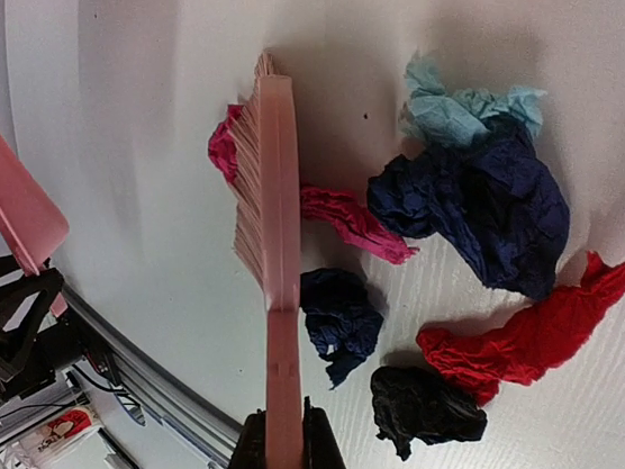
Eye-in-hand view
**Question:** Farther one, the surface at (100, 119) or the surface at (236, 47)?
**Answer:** The surface at (100, 119)

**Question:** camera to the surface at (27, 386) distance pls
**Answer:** 35.7 cm

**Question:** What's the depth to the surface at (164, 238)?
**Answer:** 26.8 cm

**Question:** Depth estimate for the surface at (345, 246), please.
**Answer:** 17.7 cm

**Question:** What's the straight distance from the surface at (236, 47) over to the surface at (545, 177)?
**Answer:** 14.9 cm

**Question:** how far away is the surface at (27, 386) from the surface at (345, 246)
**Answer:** 44.2 cm

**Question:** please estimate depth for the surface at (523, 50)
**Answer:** 10.7 cm

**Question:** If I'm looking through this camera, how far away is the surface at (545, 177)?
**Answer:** 10.9 cm

